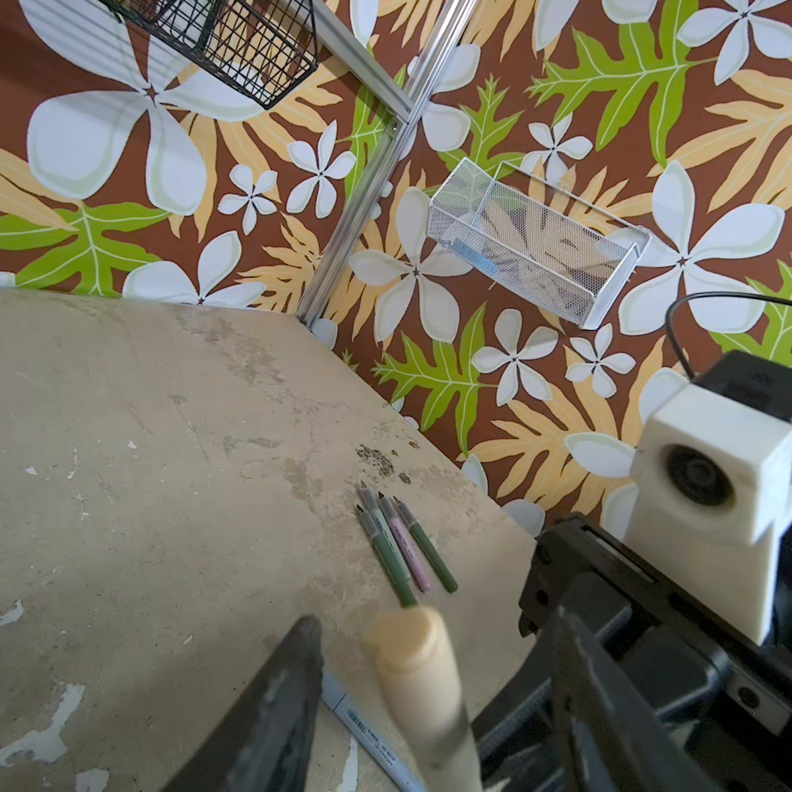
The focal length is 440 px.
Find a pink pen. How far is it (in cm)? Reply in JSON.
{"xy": [385, 501], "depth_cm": 51.1}
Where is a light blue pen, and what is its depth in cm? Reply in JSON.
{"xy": [336, 699], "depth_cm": 29.8}
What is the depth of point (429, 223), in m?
0.628
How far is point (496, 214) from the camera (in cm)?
71.8
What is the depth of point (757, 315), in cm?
57.9
